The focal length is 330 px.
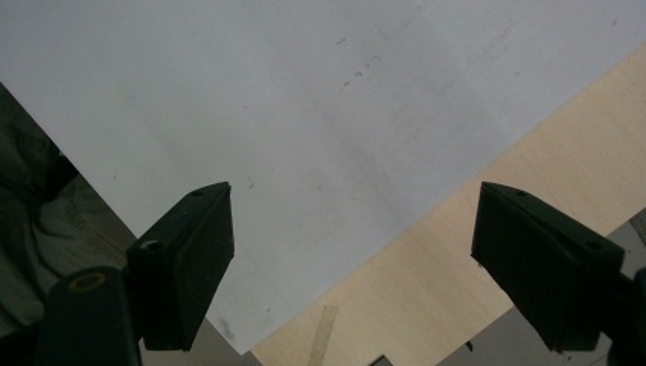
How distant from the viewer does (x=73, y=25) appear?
24.8 cm

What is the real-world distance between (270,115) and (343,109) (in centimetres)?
5.5

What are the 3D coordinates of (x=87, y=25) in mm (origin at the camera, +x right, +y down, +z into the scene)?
(-177, -119, 248)

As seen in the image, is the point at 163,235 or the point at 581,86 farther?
the point at 581,86

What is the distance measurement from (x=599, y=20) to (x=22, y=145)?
2.078ft

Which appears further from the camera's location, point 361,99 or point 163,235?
point 361,99

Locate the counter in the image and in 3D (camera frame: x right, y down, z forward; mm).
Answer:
(444,267), at (101, 71, 274)

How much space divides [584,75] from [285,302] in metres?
0.28

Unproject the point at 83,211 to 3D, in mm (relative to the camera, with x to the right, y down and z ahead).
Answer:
(-271, 32, 372)

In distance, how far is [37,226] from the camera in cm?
38.1

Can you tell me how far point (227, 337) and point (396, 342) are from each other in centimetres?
14.0

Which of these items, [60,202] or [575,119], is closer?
[575,119]

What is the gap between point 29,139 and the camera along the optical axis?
17.30 inches

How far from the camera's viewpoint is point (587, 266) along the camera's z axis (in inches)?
2.42

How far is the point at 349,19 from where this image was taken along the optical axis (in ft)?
0.80

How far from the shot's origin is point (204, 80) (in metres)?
0.25

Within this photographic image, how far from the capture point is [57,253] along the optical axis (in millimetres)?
362

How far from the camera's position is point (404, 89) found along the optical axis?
9.74 inches
